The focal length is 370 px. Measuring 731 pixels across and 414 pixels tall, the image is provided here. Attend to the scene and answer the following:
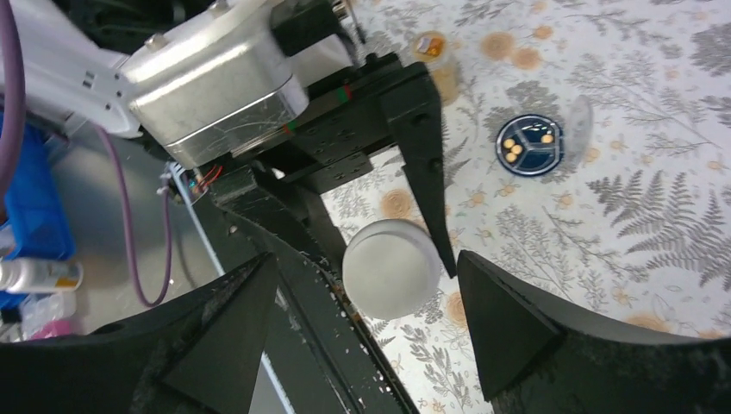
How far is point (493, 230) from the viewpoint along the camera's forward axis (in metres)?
0.426

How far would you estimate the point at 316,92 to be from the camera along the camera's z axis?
0.482 feet

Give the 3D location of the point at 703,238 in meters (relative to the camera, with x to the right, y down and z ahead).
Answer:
(0.329, 0.027, 0.363)

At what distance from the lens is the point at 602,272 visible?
38.4cm

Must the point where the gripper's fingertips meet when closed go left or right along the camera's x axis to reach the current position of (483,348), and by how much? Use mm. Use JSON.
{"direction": "right", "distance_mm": 37}

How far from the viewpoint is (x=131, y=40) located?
200 mm

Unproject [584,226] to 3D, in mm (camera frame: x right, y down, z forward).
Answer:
(231, 16, 398)

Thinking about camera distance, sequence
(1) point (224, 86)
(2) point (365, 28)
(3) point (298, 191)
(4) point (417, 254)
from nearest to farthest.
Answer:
(1) point (224, 86), (4) point (417, 254), (3) point (298, 191), (2) point (365, 28)

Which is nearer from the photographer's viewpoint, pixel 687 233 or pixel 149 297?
pixel 687 233

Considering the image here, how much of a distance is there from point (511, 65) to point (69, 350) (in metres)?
0.502

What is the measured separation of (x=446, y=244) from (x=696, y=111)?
37.5 cm

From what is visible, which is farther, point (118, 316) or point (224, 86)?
point (118, 316)

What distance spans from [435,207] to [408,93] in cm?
6.5

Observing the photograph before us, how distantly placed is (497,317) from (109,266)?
2.221 ft

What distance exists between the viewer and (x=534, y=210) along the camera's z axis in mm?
416

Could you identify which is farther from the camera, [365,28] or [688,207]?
[365,28]

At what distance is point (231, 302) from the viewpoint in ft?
0.327

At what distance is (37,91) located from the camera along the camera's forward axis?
342 millimetres

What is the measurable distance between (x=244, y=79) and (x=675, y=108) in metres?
0.473

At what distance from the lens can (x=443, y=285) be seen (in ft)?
1.413

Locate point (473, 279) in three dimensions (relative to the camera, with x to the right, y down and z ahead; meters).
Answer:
(0.036, 0.023, 0.127)

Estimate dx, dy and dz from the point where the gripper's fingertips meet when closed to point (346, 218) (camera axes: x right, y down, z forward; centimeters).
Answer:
(-2.8, -0.9, 33.5)

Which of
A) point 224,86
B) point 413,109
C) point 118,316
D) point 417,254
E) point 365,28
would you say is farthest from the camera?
point 118,316

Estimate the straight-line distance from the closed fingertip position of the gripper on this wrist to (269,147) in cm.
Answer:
6.4

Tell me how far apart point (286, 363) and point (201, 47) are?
1.466 ft

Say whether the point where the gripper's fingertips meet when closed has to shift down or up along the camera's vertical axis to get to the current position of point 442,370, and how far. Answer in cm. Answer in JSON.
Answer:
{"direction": "down", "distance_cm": 15.9}

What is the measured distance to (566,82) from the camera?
433 millimetres
